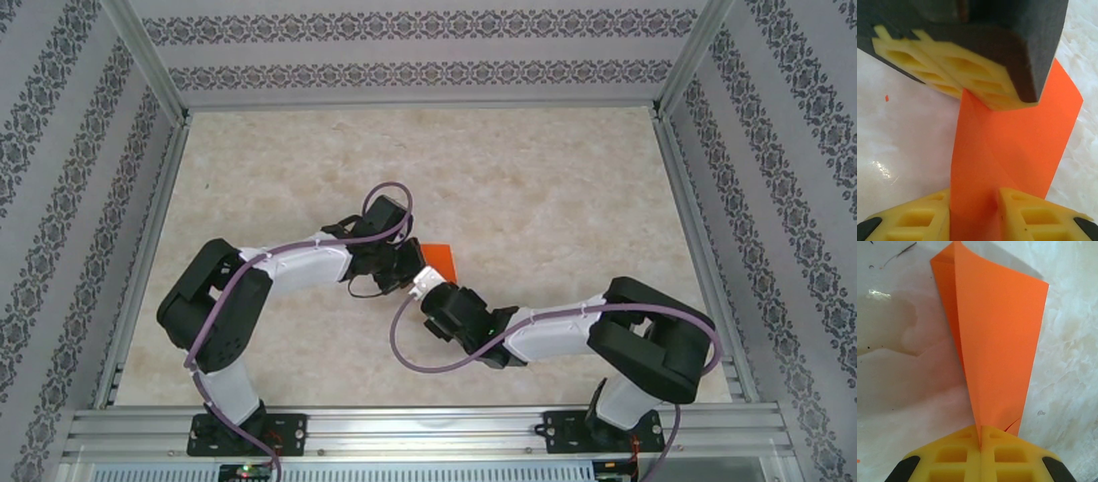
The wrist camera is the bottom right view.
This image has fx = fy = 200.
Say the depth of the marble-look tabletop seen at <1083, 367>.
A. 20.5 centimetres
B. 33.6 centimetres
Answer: A
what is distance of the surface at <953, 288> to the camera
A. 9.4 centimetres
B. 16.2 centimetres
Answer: A
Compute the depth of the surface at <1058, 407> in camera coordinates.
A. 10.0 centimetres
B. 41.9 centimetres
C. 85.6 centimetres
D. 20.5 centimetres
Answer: D
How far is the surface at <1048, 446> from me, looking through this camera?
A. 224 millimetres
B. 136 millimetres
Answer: A
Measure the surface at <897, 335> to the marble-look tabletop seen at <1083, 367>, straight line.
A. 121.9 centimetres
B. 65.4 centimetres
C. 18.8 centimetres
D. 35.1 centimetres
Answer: C
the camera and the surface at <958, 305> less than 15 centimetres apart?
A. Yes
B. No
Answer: A
